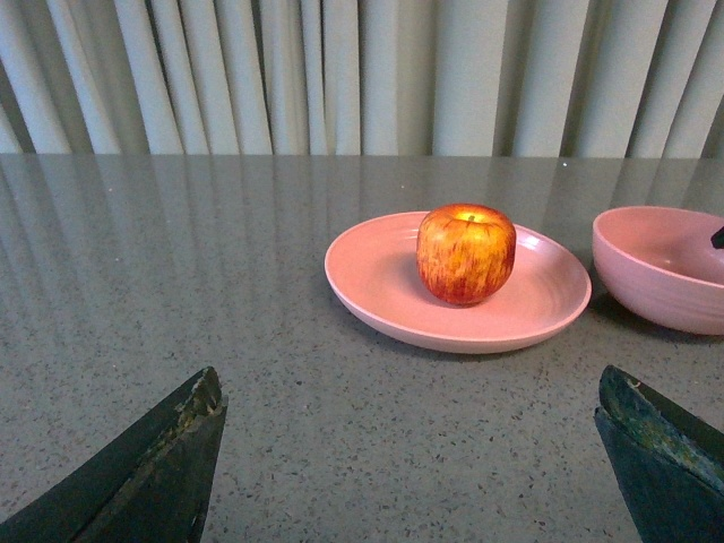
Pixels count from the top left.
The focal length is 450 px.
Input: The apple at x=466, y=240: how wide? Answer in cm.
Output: 6.6 cm
